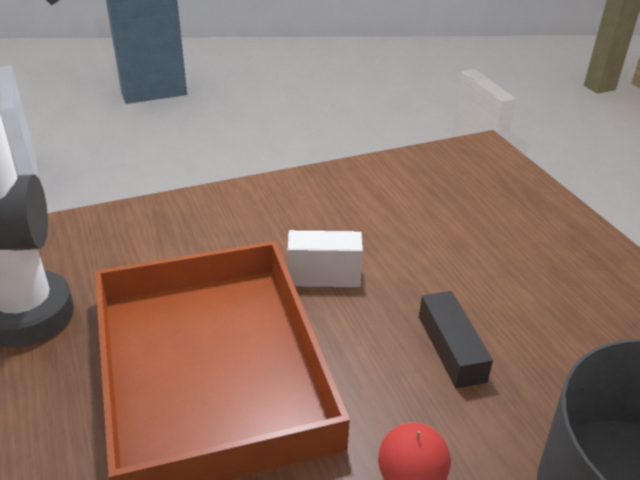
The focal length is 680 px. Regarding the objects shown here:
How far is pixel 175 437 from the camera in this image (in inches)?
26.21

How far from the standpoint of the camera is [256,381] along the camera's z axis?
72.4 centimetres

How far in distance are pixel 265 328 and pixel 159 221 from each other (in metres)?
0.268

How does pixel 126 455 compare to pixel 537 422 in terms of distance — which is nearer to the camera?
pixel 126 455

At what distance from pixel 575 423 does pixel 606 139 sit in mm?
2672

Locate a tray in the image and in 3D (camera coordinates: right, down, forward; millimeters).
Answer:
[212, 369], at (-116, 140, 737)

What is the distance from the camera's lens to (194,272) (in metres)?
0.834

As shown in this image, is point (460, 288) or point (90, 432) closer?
point (90, 432)

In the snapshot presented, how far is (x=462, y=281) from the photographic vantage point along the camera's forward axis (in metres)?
0.867

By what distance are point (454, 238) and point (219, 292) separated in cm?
33.2

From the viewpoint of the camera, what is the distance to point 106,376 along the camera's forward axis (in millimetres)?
669

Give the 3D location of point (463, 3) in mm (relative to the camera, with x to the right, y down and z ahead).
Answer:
(829, -1367, 3938)

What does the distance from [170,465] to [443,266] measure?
44.5 cm

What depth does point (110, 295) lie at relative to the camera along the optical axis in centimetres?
81.7

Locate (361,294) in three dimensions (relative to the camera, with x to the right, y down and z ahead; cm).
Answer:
(5.1, 6.7, 84.3)

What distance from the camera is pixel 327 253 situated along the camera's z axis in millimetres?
820

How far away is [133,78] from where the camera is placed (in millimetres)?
3187
